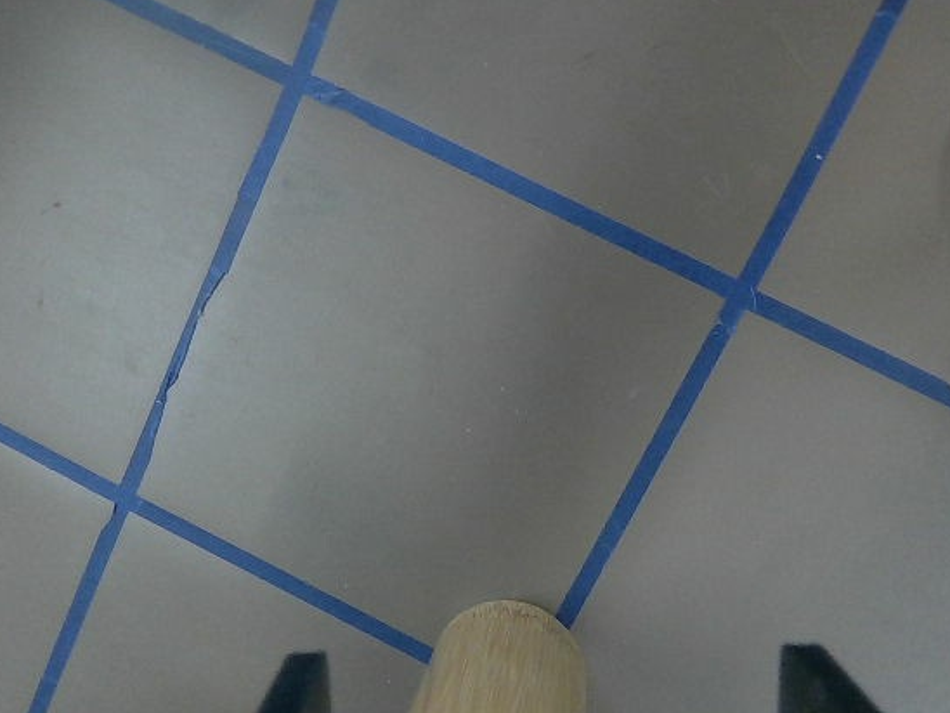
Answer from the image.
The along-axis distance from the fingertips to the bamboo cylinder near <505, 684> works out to 16.8 cm.
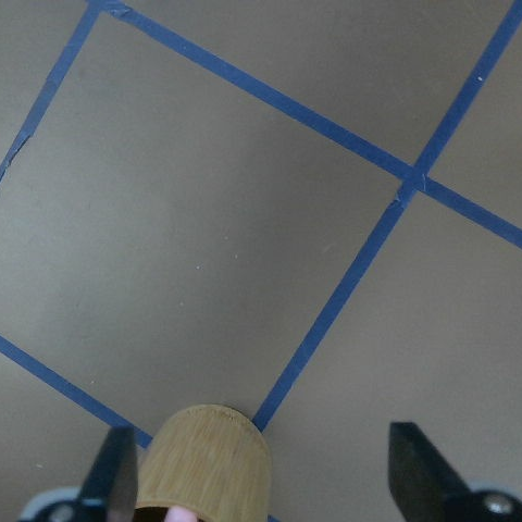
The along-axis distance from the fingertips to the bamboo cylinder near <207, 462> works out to 8.7 cm.
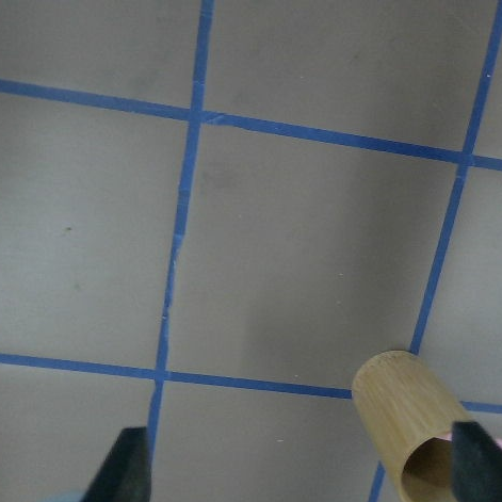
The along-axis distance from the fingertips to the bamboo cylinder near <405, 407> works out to 22.7 cm.
